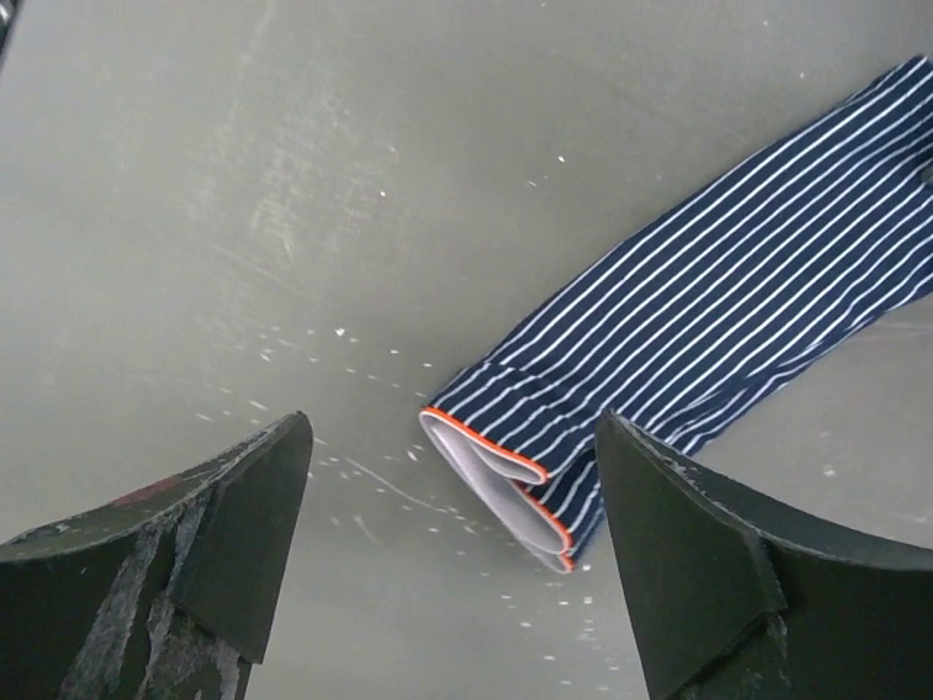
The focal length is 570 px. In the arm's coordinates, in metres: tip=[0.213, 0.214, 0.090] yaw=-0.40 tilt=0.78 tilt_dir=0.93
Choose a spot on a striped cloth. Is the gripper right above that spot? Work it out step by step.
Striped cloth: pixel (710, 306)
Spot straight below the gripper: (407, 382)
Gap right in the picture ≈ 0.122 m
Gap up in the picture ≈ 0.031 m
Picture right, in the arm's axes = (cos(yaw), sin(yaw)) = (cos(-0.40), sin(-0.40)) = (0.921, -0.389)
Picture up, in the arm's axes = (-sin(yaw), cos(yaw)) = (0.389, 0.921)
Move = gap right × picture right + gap up × picture up = 0.122 × (0.921, -0.389) + 0.031 × (0.389, 0.921) = (0.124, -0.019) m
Target = tip + move = (0.213, 0.214) + (0.124, -0.019) = (0.337, 0.195) m
Length of the move = √(0.124² + (-0.019)²) = 0.125 m
Lined up (within 0.02 m)? 0.125 ≥ 0.02, so no
